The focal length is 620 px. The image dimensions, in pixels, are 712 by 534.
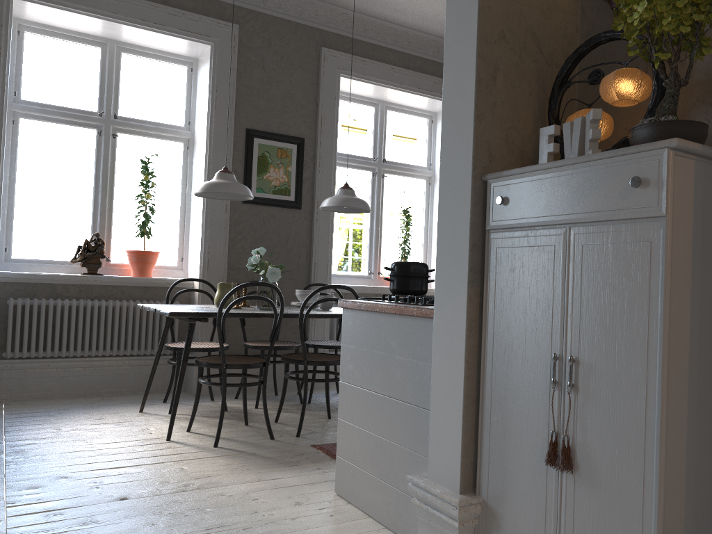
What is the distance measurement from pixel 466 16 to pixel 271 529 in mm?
1942

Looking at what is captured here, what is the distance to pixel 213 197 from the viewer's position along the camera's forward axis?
4.15m

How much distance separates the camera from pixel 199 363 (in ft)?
11.5

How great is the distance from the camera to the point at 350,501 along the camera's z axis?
259 centimetres

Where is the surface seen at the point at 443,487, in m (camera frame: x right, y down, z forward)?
(0.19, 0.71, 1.97)

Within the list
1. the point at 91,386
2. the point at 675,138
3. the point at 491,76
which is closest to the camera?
the point at 675,138

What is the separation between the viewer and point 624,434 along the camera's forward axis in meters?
1.48

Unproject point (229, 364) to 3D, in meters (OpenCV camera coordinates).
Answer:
(-0.86, 0.55, 3.46)

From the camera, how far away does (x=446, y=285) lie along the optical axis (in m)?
2.02

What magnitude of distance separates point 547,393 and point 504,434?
8.8 inches

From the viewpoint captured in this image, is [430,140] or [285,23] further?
[430,140]

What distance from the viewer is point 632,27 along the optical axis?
1638 millimetres

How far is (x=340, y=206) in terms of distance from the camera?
4285 millimetres

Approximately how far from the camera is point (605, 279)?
1.55 m

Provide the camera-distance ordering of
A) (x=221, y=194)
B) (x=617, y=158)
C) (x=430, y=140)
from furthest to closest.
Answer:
(x=430, y=140)
(x=221, y=194)
(x=617, y=158)

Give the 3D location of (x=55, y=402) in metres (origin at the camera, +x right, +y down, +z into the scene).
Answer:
(-2.31, 0.96, 4.35)

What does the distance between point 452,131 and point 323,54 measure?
370 cm

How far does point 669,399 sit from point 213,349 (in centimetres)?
337

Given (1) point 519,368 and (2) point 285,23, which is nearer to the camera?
(1) point 519,368

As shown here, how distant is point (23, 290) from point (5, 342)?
377mm

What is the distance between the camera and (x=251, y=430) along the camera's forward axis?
148 inches

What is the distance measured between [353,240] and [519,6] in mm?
8119

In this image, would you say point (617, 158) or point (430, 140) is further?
point (430, 140)
